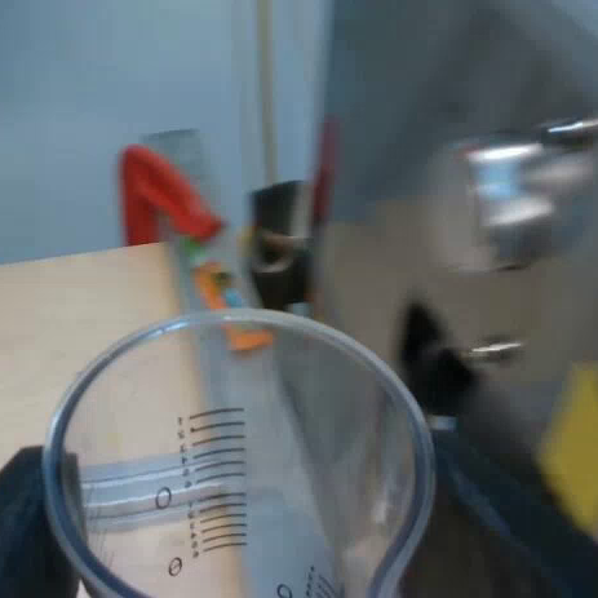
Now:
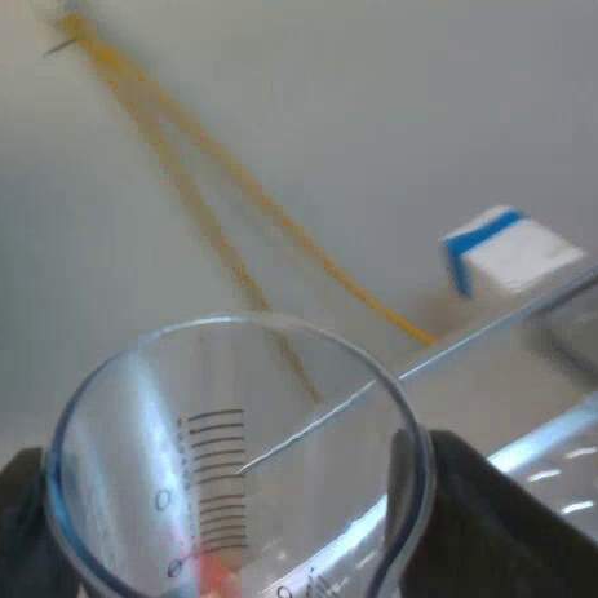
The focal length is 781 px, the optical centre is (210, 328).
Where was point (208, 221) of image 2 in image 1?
out of view
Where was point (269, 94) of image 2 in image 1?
out of view
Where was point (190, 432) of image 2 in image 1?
moved
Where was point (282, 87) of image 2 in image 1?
out of view
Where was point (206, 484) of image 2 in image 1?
moved
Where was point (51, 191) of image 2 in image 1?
out of view
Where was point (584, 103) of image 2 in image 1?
out of view
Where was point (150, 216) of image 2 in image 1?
out of view
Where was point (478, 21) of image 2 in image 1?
out of view
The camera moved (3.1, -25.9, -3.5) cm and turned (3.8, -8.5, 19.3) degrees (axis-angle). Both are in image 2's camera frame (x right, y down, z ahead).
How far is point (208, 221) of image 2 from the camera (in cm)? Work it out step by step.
Match in image 1: out of view, so can't triangulate
Depth ~ 109.2 cm
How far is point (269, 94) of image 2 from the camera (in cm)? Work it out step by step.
Match in image 1: out of view, so can't triangulate
Depth ~ 100.9 cm
